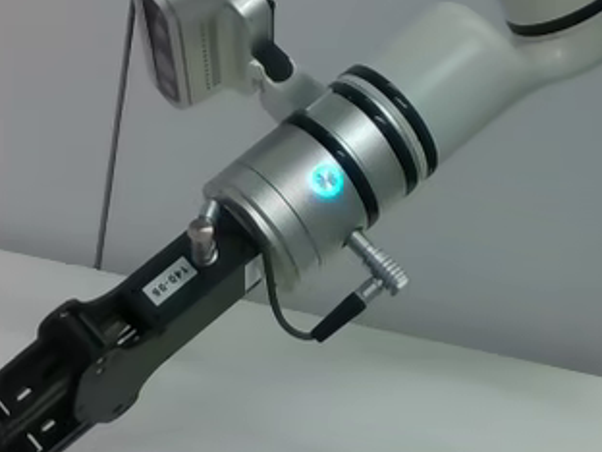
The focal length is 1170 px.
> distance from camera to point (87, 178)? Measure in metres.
0.80m
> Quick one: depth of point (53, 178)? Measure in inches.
32in
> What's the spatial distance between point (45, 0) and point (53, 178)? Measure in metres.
0.12m
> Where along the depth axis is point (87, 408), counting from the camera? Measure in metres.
0.46m
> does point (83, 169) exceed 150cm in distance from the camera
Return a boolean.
False
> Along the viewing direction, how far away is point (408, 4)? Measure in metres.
0.75m
